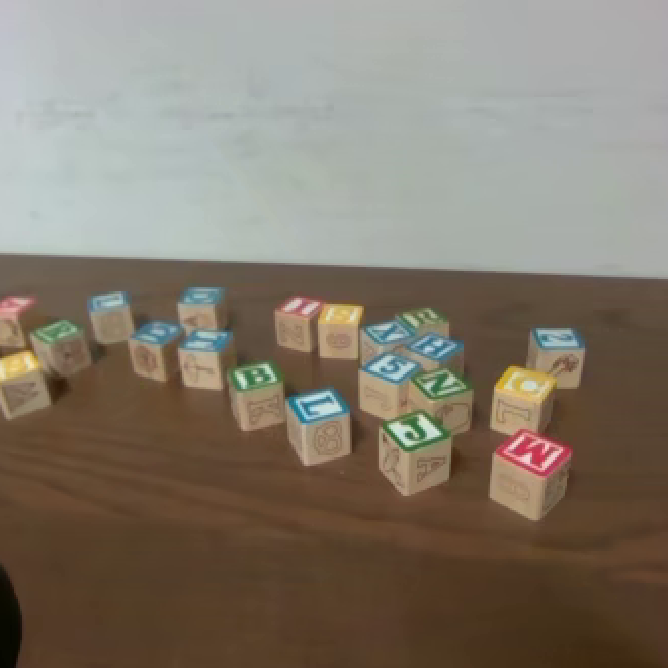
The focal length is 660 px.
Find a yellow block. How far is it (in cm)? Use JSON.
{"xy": [525, 383], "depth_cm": 39.4}
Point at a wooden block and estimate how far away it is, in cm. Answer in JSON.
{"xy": [529, 462], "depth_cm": 33.2}
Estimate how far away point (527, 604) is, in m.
0.296
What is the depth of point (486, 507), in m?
0.349
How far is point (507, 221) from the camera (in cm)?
58.2
